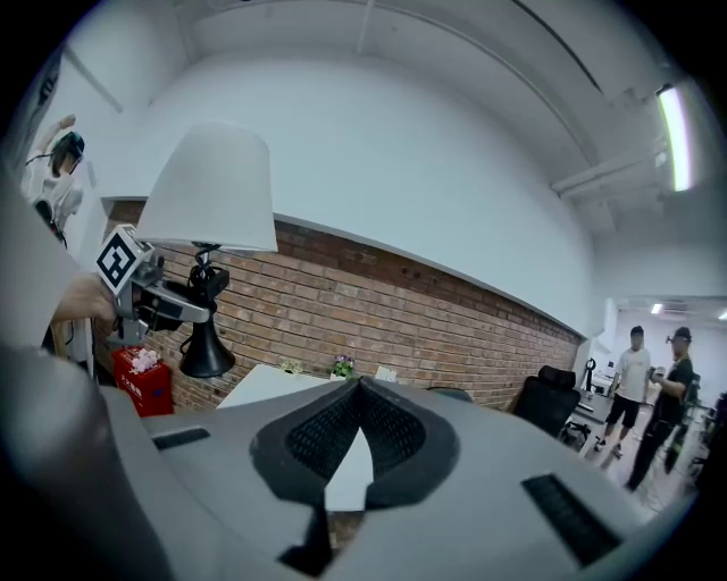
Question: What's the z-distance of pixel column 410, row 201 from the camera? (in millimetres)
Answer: 718 millimetres

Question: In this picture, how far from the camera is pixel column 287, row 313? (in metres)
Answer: 0.759 metres

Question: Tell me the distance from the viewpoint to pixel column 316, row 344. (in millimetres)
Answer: 783 millimetres

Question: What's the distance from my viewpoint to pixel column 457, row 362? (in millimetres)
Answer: 932 millimetres

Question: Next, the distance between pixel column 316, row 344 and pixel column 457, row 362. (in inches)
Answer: 32.7 inches

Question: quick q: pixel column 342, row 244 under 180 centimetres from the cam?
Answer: Yep

